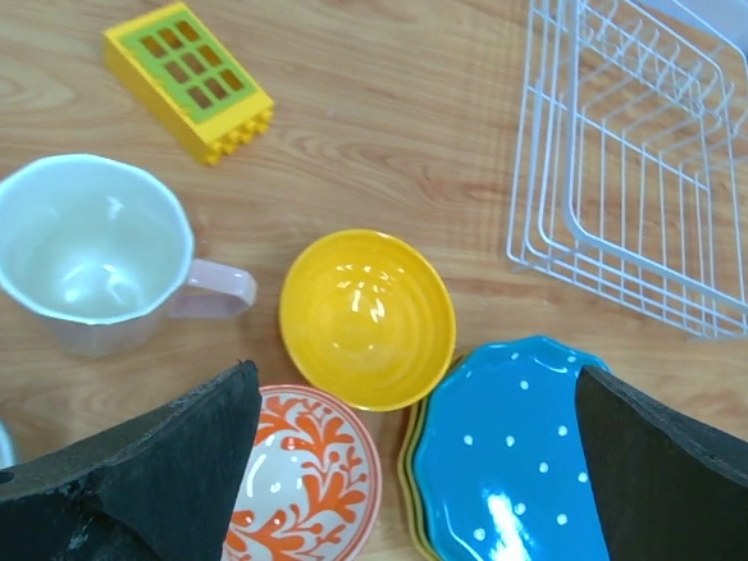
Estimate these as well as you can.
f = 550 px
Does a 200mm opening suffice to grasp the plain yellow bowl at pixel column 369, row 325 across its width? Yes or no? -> yes
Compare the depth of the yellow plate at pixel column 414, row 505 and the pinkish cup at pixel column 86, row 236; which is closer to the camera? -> I'd say the pinkish cup.
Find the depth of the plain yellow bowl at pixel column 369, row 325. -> 40.1cm or so.
